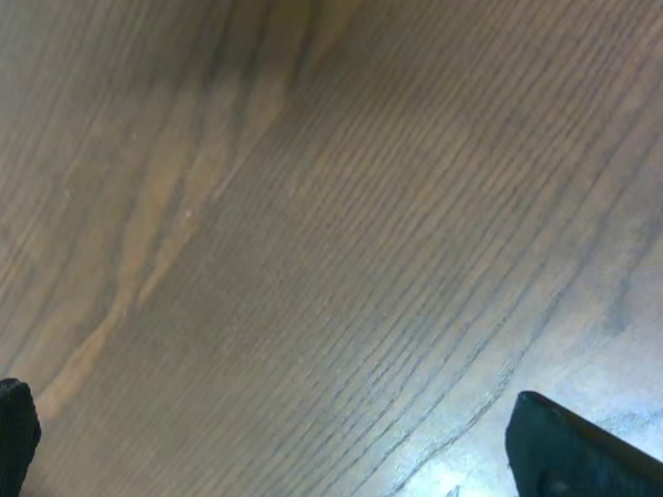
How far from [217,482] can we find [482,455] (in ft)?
0.463

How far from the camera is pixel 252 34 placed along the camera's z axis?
0.808 ft

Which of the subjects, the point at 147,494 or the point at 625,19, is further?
the point at 147,494

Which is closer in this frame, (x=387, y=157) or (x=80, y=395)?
(x=387, y=157)

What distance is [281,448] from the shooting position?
0.262 metres

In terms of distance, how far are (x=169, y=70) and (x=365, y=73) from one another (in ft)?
0.343

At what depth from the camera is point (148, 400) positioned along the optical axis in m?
0.275

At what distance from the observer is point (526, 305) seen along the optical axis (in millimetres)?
233

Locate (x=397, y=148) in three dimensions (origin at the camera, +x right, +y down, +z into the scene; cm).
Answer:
(3.0, -4.7, 23.8)

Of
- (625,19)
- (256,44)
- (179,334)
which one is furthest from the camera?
(179,334)

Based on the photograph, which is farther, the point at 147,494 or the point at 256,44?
the point at 147,494

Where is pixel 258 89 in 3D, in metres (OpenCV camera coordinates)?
(-0.038, -0.081, 0.248)

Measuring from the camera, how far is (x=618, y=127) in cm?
22.1

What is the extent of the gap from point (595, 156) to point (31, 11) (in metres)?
0.309

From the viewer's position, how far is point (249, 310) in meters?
0.259

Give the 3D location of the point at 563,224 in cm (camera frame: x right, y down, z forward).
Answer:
(9.9, -1.0, 22.8)

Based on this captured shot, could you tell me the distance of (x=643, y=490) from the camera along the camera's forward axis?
2.64 inches

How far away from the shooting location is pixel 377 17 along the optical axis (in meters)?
0.235

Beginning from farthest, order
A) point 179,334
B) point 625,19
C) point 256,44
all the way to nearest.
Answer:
1. point 179,334
2. point 256,44
3. point 625,19

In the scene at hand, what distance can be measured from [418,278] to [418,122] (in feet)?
0.237

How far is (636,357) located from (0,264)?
0.345 metres

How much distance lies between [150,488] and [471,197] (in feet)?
0.791

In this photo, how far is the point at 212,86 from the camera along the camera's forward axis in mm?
252
